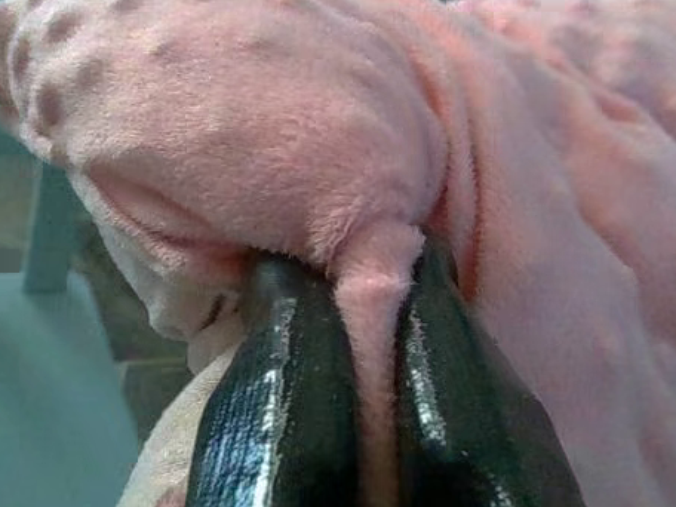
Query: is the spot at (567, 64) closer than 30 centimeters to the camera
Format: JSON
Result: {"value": true}
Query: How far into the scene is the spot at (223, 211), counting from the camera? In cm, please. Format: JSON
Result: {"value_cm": 8.5}
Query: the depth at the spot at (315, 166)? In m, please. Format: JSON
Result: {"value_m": 0.082}
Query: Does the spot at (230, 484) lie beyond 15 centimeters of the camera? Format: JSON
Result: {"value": false}
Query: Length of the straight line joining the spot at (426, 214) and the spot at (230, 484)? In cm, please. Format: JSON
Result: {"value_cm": 5.1}
